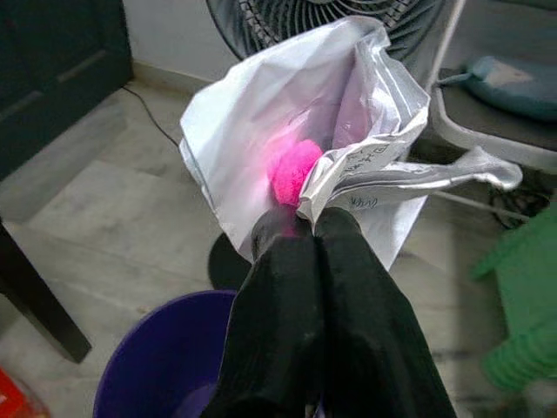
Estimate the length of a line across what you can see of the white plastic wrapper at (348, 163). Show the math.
Physical size ≈ 8.3 cm
Edges: (272, 47), (401, 245)
Size in the image = sqrt((401 - 272)^2 + (245 - 47)^2) = 236 px
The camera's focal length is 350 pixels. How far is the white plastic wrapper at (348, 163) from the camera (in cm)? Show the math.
Distance = focal length * physical size / size in the image = 350 * 8.3 / 236 = 12.3 cm
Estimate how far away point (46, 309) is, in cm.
54.7
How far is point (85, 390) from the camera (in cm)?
66.5
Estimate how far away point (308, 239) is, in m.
0.072
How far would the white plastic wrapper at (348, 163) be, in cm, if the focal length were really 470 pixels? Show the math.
Distance = focal length * physical size / size in the image = 470 * 8.3 / 236 = 16.5 cm
